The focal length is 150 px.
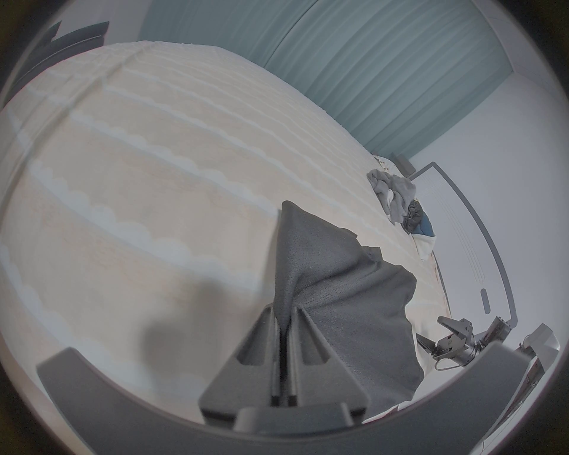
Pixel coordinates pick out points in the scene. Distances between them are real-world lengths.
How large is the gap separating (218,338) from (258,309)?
0.03m

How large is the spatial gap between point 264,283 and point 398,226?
1.870 ft

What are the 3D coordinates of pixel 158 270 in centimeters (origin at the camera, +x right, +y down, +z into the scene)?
(-7.6, 2.5, 7.6)

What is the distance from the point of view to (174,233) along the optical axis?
0.300ft

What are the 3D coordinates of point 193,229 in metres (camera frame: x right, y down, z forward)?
(-0.064, 0.001, 0.100)

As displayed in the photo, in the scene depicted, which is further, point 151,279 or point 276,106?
point 276,106

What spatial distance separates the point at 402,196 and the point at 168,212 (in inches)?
22.91

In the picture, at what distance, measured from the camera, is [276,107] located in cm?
33.2

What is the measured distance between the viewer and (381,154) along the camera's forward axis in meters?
1.42

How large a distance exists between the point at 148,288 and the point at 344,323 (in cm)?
15.3

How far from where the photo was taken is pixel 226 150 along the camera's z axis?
15.6 cm

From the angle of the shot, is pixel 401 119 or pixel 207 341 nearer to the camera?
pixel 207 341

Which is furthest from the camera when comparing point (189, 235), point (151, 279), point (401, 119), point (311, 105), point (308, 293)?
point (401, 119)

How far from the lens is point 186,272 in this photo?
85 mm

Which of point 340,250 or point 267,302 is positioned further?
point 340,250

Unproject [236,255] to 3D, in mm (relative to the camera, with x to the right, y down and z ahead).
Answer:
(-35, 20, 111)

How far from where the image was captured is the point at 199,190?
4.57 inches

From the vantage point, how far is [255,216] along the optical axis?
138 mm

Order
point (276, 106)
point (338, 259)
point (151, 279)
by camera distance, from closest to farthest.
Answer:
point (151, 279) < point (338, 259) < point (276, 106)

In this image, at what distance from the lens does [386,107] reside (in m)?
0.99

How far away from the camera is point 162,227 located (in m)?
0.09

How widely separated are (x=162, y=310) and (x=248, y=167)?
0.498 feet

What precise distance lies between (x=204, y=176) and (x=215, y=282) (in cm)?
9.2
